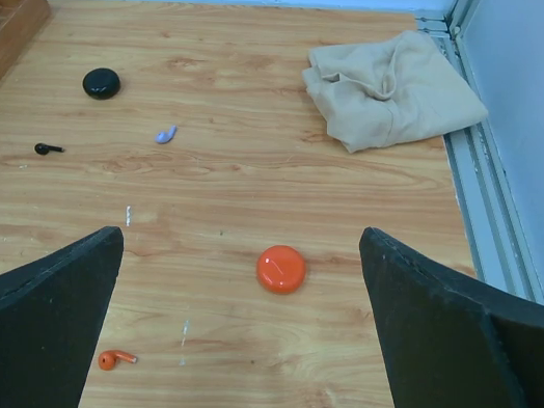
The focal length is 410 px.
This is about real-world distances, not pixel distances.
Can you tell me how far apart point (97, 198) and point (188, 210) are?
0.354 ft

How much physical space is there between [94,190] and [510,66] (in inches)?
22.16

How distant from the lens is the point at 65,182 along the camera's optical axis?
46.7cm

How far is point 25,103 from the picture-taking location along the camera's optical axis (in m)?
0.529

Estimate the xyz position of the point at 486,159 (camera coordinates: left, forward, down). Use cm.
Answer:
(-28.2, 53.7, -5.9)

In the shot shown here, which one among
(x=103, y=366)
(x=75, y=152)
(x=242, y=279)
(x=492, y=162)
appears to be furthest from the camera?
(x=492, y=162)

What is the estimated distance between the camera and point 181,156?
0.492m

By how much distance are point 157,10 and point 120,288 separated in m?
0.467

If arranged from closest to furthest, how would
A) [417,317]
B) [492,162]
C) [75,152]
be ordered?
[417,317]
[75,152]
[492,162]

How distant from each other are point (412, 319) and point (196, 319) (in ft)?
1.046

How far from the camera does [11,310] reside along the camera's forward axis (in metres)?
0.083

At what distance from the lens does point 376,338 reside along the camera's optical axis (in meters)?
0.393

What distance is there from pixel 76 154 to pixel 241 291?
270mm

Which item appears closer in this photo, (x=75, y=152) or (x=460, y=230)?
(x=460, y=230)

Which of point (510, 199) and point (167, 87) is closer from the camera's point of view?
point (510, 199)

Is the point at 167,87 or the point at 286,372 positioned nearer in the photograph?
the point at 286,372

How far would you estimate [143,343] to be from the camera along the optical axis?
38.1 cm

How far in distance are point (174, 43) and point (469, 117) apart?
43.3 centimetres

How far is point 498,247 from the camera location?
0.465 m

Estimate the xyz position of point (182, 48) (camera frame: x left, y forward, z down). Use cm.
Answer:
(13.6, 59.6, -23.6)

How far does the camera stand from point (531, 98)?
1.647 feet

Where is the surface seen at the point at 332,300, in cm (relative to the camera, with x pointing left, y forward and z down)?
(-6.0, 41.0, 9.6)

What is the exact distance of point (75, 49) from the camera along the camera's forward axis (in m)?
0.588
